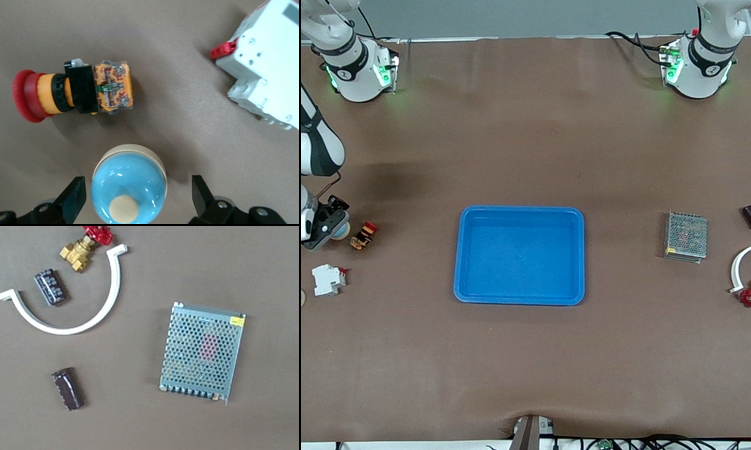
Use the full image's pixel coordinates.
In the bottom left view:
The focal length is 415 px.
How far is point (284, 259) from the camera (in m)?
0.57
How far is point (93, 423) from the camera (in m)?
0.65
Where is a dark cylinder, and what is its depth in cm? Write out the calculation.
Location: (69, 388)
Edges: (61, 369), (77, 409)
Apparent size = √((77 - 61)² + (409 - 369)²) = 43 px
Physical size ≈ 6.4 cm
Depth = focal length × physical size / apparent size = 415 × 6.4 / 43 = 61.8 cm
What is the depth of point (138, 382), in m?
0.63
